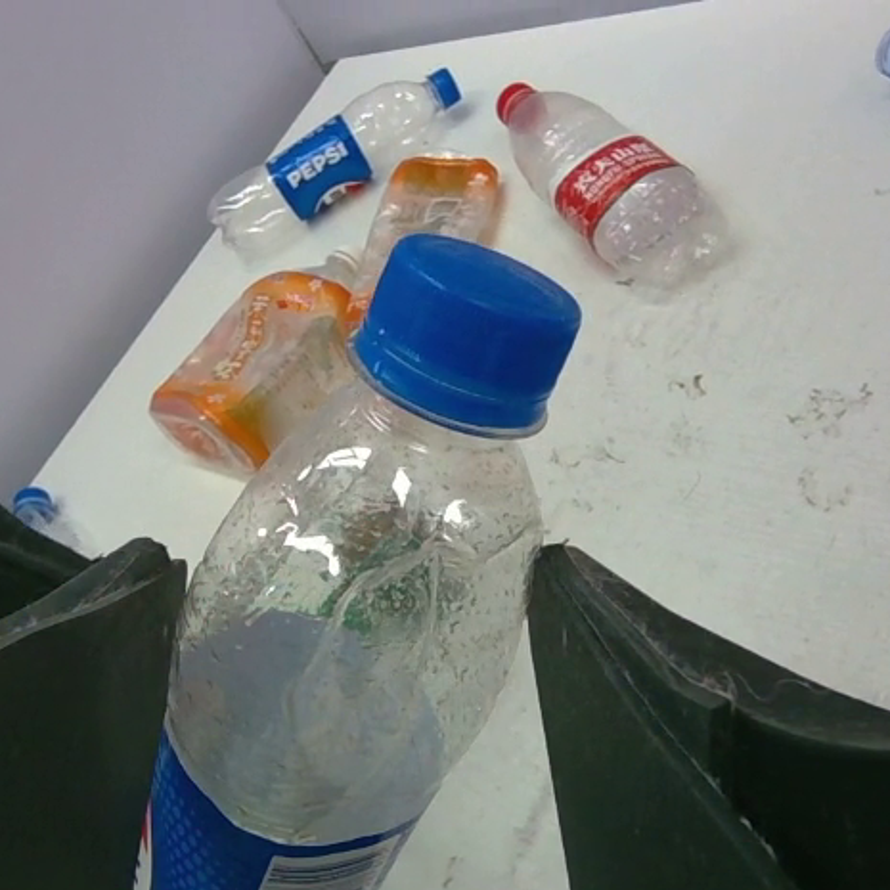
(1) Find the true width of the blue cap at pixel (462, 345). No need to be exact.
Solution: 3 centimetres
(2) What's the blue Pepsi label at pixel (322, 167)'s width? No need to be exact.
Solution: 7 centimetres
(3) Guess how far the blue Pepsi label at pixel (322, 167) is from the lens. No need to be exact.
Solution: 69 centimetres
